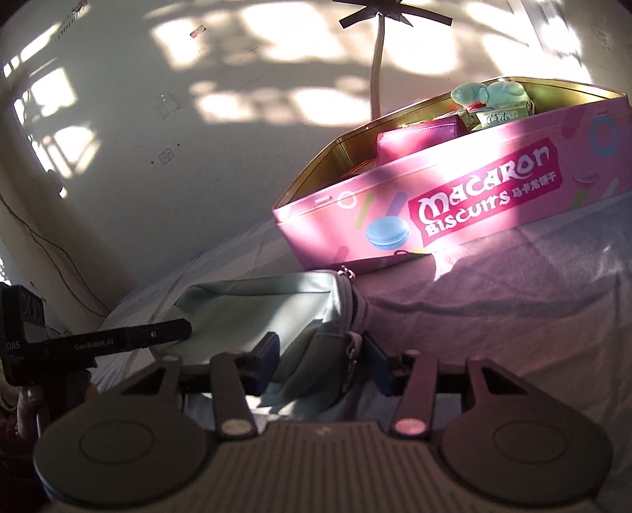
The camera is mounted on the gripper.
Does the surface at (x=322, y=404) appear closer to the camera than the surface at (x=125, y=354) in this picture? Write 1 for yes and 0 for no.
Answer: 1
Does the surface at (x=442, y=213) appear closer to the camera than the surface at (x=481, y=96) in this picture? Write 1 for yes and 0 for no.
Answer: 1
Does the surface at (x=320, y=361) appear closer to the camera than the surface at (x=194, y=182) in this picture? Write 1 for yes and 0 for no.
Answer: 1
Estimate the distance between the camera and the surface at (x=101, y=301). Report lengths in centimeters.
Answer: 75.3
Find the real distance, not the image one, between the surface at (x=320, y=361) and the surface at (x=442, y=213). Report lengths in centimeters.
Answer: 12.3
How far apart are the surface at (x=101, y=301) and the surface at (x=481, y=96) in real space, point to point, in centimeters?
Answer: 108.6
